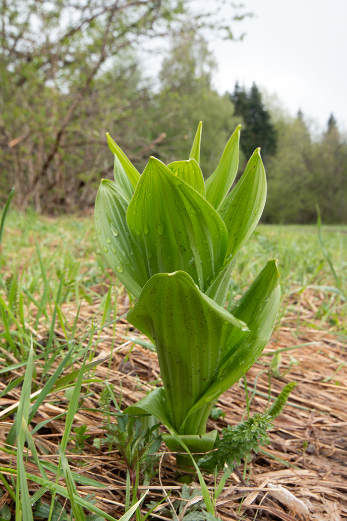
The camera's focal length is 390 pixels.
How long is the small fern-like plant seen at (245, 437), as best you can tell? 111 mm
Range to the broad green leaf seen at (185, 339)? 337 mm
